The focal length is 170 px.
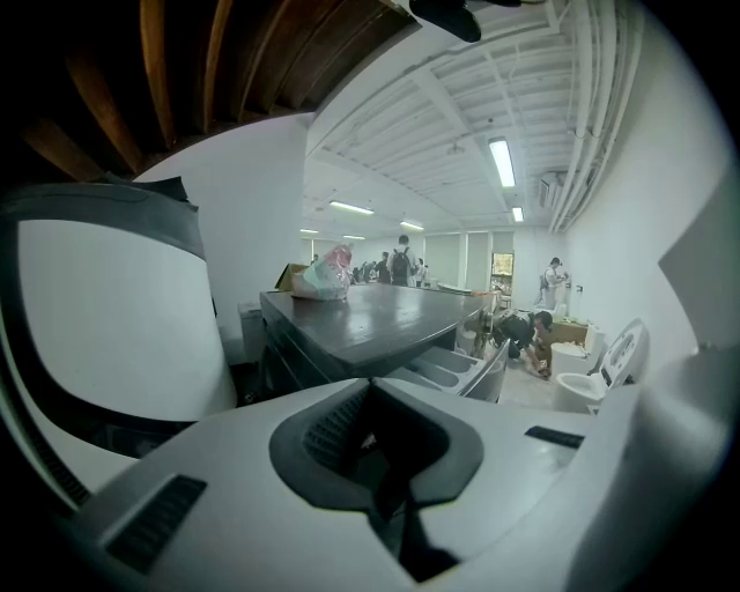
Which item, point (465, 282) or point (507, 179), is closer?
point (507, 179)

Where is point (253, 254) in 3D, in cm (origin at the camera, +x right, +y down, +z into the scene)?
(-97.5, -31.5, 132.8)

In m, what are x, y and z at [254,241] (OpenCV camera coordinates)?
(-0.960, -0.432, 1.309)

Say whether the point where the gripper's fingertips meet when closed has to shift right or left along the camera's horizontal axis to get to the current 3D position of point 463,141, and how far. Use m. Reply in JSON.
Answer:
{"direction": "right", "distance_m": 1.036}

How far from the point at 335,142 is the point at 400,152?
922 mm

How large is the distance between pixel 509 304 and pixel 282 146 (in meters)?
6.206

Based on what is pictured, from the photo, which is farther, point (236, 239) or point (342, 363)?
point (236, 239)

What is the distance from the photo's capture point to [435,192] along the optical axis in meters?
3.396

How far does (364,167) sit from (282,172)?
5.849 feet

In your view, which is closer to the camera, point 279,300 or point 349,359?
point 349,359

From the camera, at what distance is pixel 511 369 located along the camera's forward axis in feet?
6.684

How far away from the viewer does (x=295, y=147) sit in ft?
4.359

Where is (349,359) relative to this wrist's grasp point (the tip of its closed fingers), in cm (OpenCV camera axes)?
(-2.6, 1.5, 5.9)

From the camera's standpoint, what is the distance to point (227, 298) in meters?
1.228

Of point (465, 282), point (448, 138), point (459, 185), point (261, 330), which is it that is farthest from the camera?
point (465, 282)

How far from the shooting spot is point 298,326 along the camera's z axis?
0.259m

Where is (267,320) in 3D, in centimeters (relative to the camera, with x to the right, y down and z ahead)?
(-28.7, 8.4, 45.8)

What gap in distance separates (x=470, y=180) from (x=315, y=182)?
290.4cm

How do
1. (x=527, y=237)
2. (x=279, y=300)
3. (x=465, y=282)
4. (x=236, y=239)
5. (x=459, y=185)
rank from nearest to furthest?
(x=279, y=300), (x=236, y=239), (x=459, y=185), (x=527, y=237), (x=465, y=282)

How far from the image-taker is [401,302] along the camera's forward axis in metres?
0.467

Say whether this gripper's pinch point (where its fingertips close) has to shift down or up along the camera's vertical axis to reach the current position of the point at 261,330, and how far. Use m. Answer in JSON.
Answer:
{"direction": "down", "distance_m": 0.182}

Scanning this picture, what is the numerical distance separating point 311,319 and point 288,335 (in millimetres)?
54

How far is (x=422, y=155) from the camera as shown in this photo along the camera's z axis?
2134 millimetres

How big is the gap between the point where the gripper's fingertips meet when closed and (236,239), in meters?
1.607

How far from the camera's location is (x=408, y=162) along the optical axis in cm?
237.3

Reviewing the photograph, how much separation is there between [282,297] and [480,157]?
2.674m

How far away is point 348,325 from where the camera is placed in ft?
0.895
